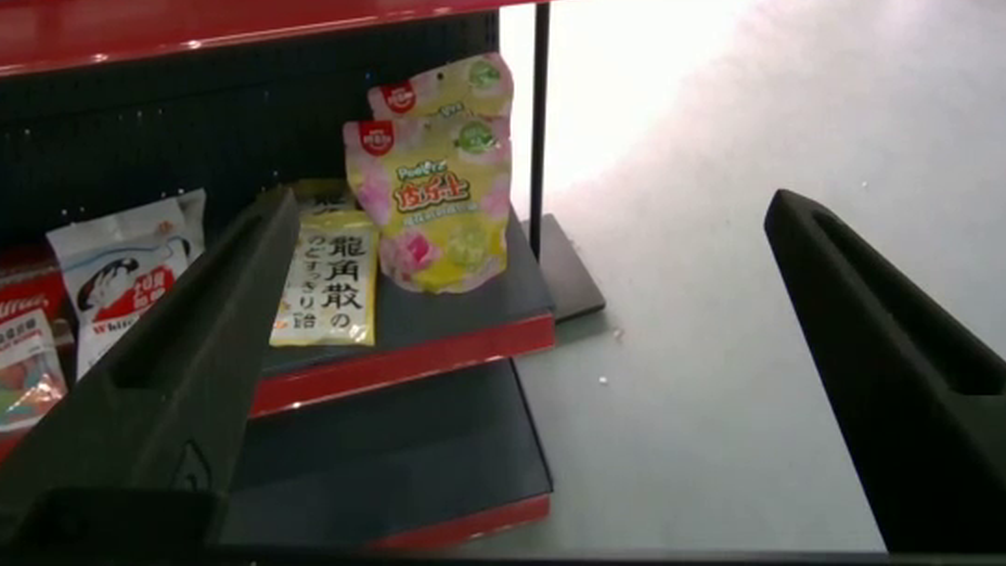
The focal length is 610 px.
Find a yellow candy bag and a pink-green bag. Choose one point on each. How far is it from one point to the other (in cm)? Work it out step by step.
Yellow candy bag: at (333, 279), depth ≈ 71.5 cm
Pink-green bag: at (427, 177), depth ≈ 64.3 cm
Difference in the image plane ≈ 16.3 cm
Depth difference = 71.5 − 64.3 = 7.2 cm
Distance = √(difference in the image plane² + depth difference²) = √(16.3² + 7.2²) = 17.8 cm
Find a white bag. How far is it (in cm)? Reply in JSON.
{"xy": [123, 279], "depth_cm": 69.0}
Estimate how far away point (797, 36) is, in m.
2.08
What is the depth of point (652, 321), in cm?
132.6
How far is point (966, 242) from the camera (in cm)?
151.1
